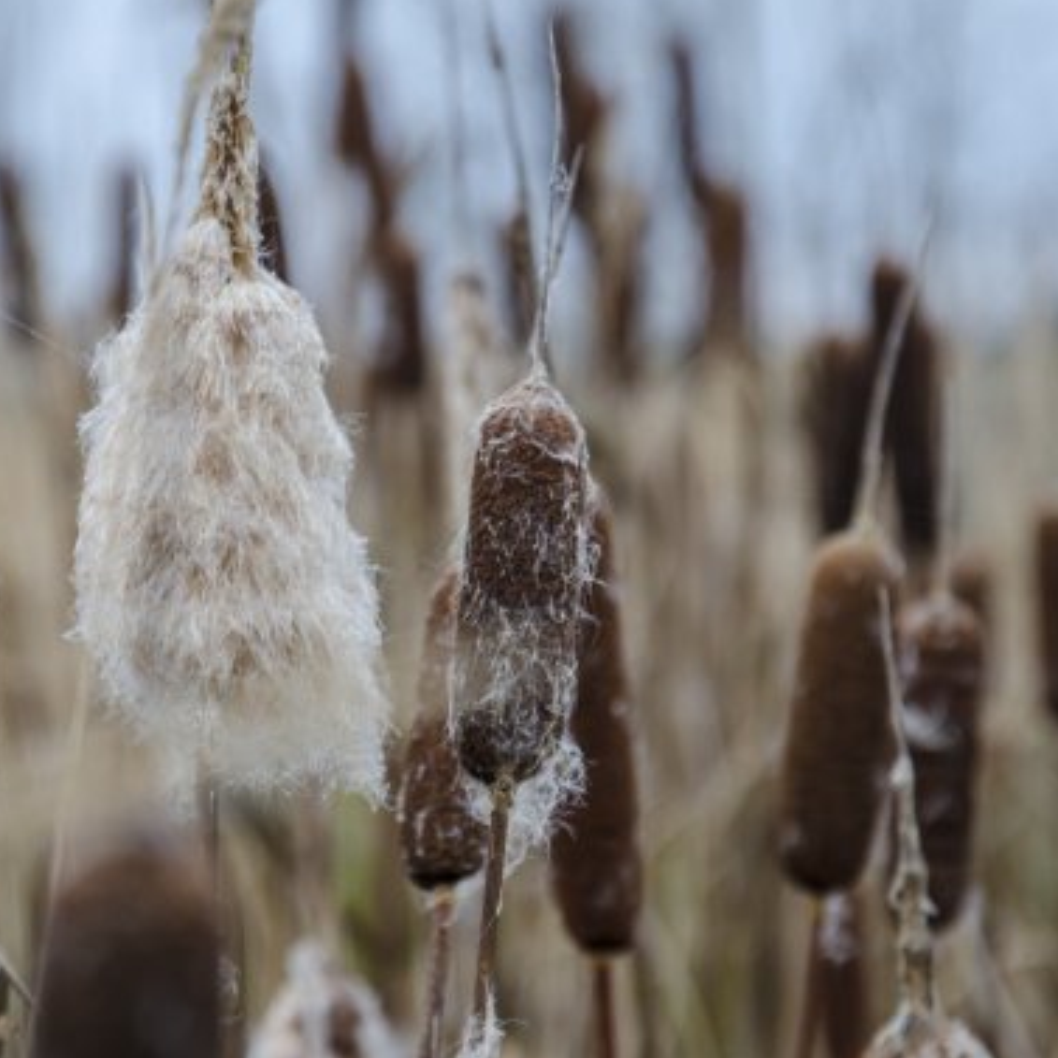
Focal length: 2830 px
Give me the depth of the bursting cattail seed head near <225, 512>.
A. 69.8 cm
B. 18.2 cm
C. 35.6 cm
A

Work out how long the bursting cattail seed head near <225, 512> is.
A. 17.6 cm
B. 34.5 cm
A

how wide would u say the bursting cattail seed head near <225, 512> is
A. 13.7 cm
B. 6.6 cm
B

